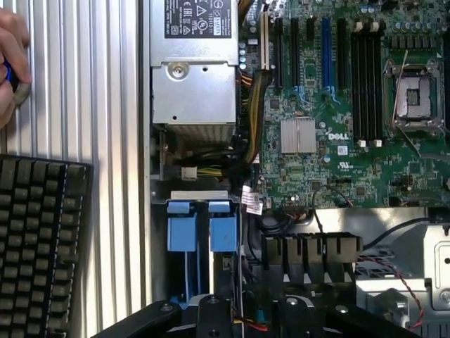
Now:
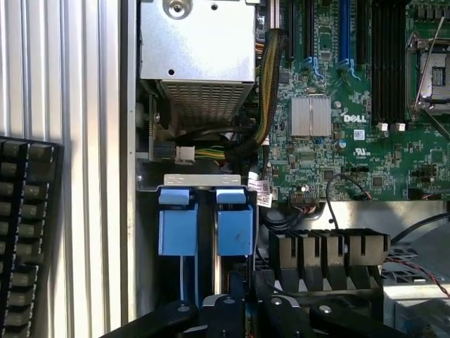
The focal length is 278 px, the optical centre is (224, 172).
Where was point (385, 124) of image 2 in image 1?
[363, 142]
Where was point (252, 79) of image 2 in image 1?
[234, 120]
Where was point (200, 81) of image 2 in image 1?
[196, 123]
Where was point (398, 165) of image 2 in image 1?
[379, 176]
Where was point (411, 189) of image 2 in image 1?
[391, 197]
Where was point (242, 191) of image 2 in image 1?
[228, 203]
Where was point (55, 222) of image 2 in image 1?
[87, 228]
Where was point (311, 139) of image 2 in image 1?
[300, 155]
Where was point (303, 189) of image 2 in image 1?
[293, 198]
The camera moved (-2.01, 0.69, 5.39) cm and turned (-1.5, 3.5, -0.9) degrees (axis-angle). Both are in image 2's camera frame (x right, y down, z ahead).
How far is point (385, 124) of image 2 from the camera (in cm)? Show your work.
Same point in image 1: (363, 142)
Lens distortion: small
Corrected for the turn = (363, 142) rotated by (1.5, -3.5, 0.9) degrees = (343, 138)
Disparity in x = 343 − 385 = -42 px
Pixels from centre = 343 − 224 = 119 px
Depth = (focal length × move right − pixels from centre × move ahead) ÷ disparity = (278 × (-2.01) − 119 × 5.39) ÷ (-42) = (-558.78 − 641.41) ÷ (-42) = -1200.19 ÷ (-42) = 28.6 cm
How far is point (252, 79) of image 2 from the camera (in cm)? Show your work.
Same point in image 1: (234, 120)
Lens distortion: small
Corrected for the turn = (234, 120) rotated by (1.5, -3.5, 0.9) degrees = (218, 112)
Disparity in x = 218 − 252 = -34 px
Pixels from centre = 218 − 224 = -6 px
Depth = (focal length × move right − pixels from centre × move ahead) ÷ disparity = (278 × (-2.01) − (-6) × 5.39) ÷ (-34) = (-558.78 − (-32.34)) ÷ (-34) = -526.44 ÷ (-34) = 15.5 cm
